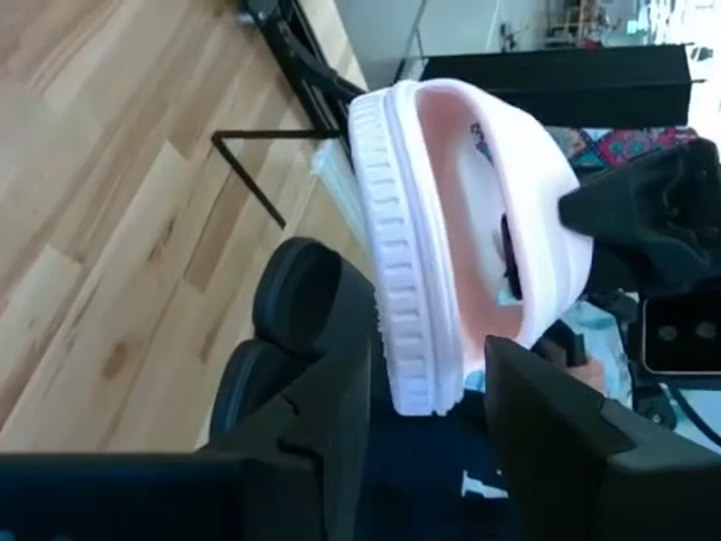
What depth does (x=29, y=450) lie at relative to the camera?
1.257 feet

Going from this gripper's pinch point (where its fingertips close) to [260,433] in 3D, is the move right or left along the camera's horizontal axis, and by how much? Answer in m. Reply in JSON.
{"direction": "left", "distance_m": 0.030}

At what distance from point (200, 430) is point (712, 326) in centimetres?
50.5

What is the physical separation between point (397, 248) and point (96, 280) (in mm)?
359

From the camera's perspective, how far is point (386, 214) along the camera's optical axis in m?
0.15

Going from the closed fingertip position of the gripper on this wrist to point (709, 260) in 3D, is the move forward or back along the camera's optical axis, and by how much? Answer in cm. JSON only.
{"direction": "forward", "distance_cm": 9.9}

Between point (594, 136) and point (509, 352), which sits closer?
point (509, 352)

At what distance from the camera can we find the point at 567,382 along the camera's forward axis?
79 mm

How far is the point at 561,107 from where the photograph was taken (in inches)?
96.76

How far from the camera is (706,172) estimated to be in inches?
8.03

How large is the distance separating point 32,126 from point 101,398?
228mm

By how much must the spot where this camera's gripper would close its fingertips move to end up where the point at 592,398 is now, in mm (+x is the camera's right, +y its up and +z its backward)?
(19, 0, 36)

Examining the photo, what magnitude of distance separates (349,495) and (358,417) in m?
0.01

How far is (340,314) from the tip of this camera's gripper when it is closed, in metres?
0.35

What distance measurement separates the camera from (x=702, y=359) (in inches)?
9.38

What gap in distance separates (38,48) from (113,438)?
1.062ft

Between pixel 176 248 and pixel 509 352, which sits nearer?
pixel 509 352

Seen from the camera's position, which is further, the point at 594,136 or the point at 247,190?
the point at 594,136

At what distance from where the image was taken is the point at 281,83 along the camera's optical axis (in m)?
0.64

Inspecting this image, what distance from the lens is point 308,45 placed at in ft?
2.08

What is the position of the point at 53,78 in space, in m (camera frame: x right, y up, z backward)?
(-0.228, 0.143, -0.375)

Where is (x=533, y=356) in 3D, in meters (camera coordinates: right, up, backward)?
(0.033, -0.016, -0.090)

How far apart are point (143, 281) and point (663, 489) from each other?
1.577ft

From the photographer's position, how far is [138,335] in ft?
1.53

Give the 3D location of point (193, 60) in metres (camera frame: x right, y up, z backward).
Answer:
(-0.167, 0.210, -0.497)

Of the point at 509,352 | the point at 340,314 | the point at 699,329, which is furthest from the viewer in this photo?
the point at 340,314

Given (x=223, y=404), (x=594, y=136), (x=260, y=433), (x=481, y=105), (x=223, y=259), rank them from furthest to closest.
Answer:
(x=594, y=136) > (x=223, y=259) > (x=223, y=404) > (x=481, y=105) > (x=260, y=433)
